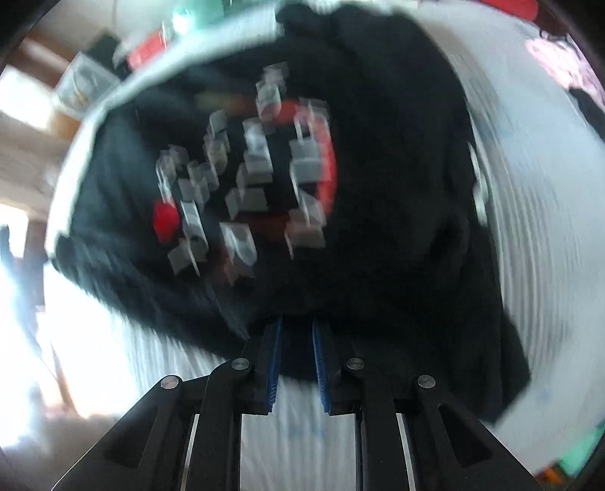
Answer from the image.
Estimate the camera's range to the spot at column 155, row 284. -> 17.5 cm
I'd like the distance from the camera to the spot at column 378, row 310. -> 12.3 cm
I want to know how far the spot at column 281, row 264 is from the camera. -> 13.8 cm
